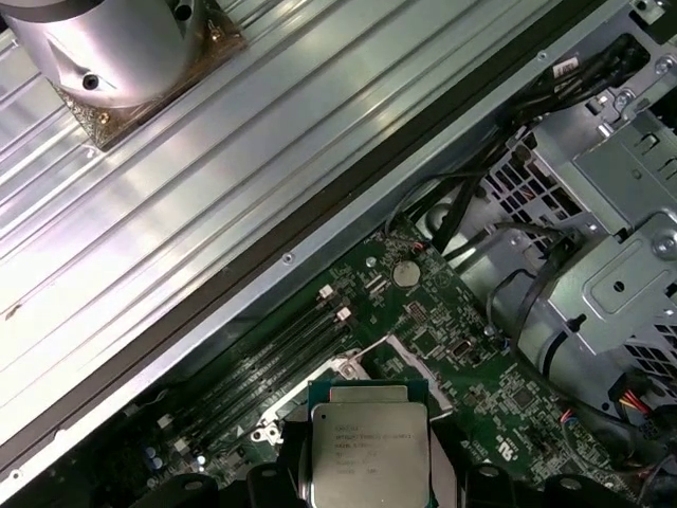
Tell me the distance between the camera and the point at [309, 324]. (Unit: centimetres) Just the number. 30.9
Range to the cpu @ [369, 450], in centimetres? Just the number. 14.2
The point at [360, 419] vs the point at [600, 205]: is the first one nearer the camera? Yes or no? yes
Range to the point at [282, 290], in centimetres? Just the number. 28.6
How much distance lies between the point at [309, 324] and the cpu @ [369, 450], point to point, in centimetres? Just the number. 17.1
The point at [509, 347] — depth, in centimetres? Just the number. 30.0
